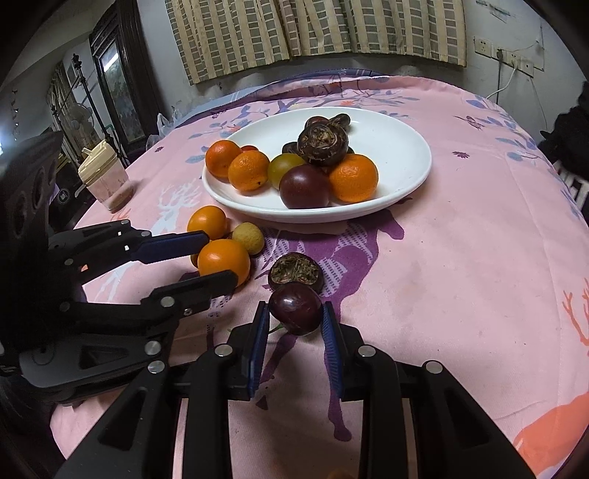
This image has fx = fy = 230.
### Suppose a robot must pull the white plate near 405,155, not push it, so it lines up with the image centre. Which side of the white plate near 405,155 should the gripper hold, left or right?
Left.

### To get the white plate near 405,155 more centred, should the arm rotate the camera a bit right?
Yes.

